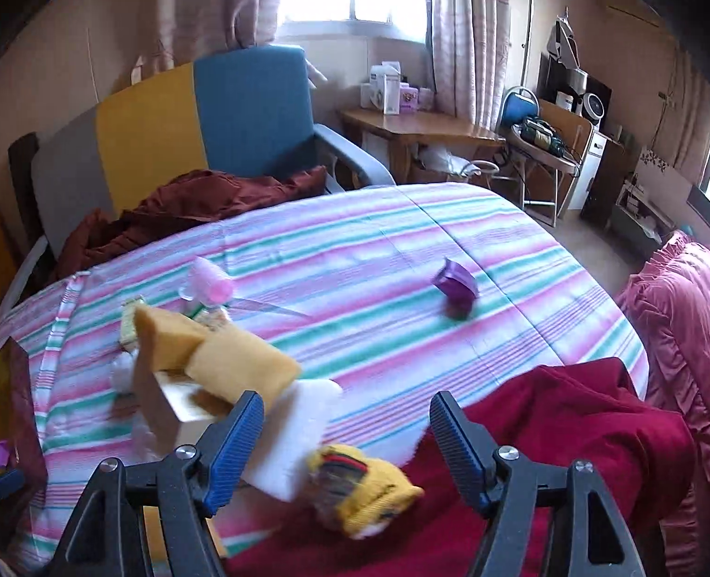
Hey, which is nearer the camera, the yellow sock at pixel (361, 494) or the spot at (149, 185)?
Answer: The yellow sock at pixel (361, 494)
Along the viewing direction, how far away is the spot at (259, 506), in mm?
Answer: 166 millimetres
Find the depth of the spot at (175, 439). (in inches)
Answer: 6.0 inches
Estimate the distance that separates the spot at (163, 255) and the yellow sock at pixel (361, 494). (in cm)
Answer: 44.3 centimetres
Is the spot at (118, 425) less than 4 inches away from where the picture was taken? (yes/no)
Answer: No
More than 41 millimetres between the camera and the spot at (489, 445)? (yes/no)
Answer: Yes
